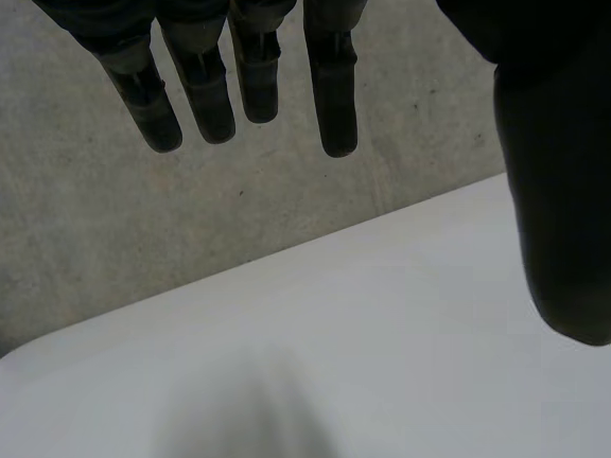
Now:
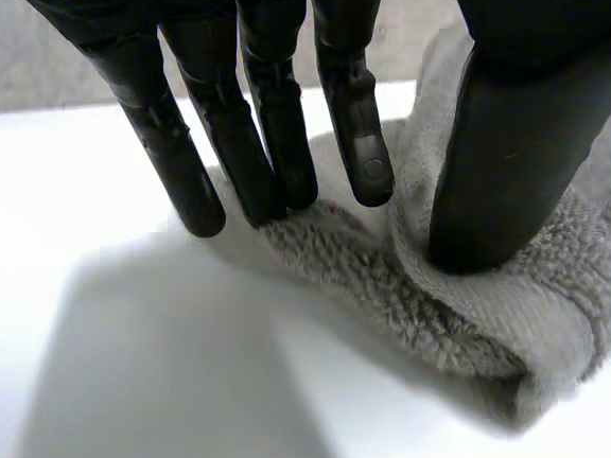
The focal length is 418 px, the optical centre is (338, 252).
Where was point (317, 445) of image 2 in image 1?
out of view
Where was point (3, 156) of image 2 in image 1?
[251, 316]
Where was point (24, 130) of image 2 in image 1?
[244, 289]
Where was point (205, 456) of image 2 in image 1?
out of view
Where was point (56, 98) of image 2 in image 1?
[244, 254]
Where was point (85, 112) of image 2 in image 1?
[272, 262]
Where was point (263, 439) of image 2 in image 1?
out of view
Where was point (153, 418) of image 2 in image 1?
out of view
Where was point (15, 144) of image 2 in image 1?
[249, 303]
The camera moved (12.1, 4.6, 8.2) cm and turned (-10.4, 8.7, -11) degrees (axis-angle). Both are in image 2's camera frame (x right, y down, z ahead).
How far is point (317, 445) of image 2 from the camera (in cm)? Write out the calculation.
Same point in image 1: out of view, so can't triangulate
Depth by eye ~ 18.8 cm
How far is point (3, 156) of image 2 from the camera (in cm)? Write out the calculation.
Same point in image 1: (251, 316)
Lens distortion: small
With the camera's turn undone = (251, 316) rotated by (10.4, -8.7, 11) degrees = (179, 216)
Disparity in x = 179 - 3 = 176 px
Pixels from centre = 179 - 338 = -159 px
Depth = (focal length * move right - pixels from centre * move ahead) / disparity = (418 * 12.1 - (-159) * 8.2) / 176 = (5057.8 - (-1303.8)) / 176 = 6361.6 / 176 = 36.1 cm
